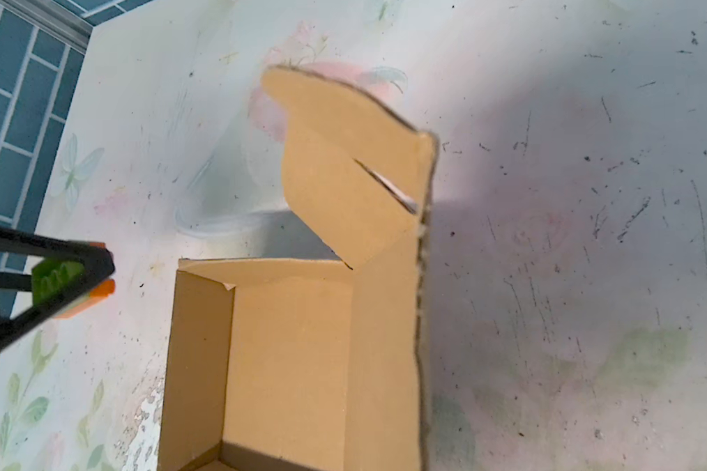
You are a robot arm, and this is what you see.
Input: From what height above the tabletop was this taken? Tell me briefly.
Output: The camera is 278 mm above the tabletop.
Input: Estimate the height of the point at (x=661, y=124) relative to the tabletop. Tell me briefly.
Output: The point at (x=661, y=124) is 0 mm above the tabletop.
